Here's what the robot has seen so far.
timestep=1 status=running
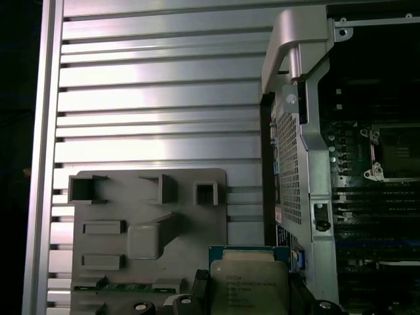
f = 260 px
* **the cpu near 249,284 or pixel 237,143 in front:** The cpu near 249,284.
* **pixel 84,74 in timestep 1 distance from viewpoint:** 39 centimeters.
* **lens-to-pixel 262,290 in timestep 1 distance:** 13 centimeters.
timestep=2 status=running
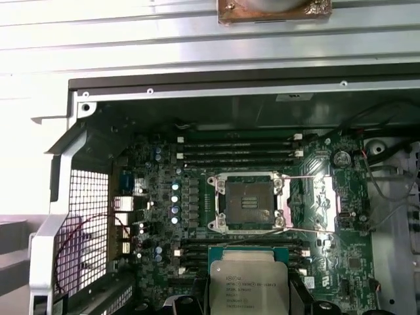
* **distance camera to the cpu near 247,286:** 14 centimeters.
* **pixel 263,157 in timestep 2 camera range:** 32 centimeters.
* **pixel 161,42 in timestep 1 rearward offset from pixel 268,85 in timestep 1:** 10 centimeters.
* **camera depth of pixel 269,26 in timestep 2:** 36 centimeters.
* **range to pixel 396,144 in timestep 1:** 32 centimeters.
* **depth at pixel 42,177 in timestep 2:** 34 centimeters.
